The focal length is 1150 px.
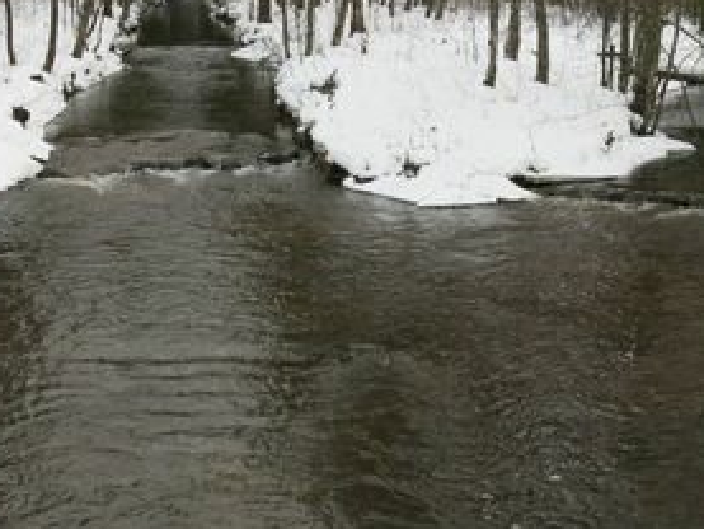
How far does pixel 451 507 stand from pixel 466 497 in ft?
0.57

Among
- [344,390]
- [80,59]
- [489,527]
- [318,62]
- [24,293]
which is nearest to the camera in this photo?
[489,527]

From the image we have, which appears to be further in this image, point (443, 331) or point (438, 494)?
point (443, 331)

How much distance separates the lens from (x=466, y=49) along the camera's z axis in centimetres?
2587

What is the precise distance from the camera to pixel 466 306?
37.7 ft

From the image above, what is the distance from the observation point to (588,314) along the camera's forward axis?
11.2m

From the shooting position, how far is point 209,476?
7947 millimetres

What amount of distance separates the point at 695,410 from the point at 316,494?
306cm

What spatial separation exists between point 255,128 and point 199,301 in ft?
36.5

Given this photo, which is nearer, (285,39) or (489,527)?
(489,527)

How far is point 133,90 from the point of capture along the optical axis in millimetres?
28278

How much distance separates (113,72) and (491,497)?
2646cm

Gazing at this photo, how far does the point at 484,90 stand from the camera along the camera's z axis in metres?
20.8

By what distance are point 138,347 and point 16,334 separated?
4.01ft

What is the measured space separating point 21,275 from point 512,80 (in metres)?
12.1

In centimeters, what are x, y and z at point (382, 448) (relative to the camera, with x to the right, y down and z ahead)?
(23, 131, 836)

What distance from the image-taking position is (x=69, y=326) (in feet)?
35.8

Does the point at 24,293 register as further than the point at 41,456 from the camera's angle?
Yes

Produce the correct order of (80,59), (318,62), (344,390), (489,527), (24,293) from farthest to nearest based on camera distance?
1. (80,59)
2. (318,62)
3. (24,293)
4. (344,390)
5. (489,527)

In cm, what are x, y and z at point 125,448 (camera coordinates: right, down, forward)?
(-157, 128, 837)

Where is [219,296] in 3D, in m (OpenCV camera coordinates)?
(-1.32, 0.31, 11.83)

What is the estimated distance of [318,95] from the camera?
73.5ft

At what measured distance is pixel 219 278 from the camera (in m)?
12.4
